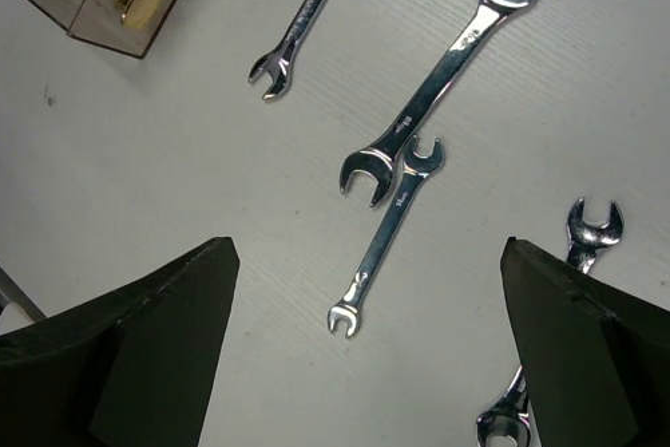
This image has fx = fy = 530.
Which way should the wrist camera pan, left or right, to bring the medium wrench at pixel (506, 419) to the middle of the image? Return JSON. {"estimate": "right"}
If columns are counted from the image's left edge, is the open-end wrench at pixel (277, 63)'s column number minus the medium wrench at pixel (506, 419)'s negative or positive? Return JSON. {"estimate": "negative"}
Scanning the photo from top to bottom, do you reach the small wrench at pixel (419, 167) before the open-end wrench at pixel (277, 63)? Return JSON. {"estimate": "no"}
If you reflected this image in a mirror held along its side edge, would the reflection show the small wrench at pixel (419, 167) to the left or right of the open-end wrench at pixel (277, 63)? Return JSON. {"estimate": "left"}
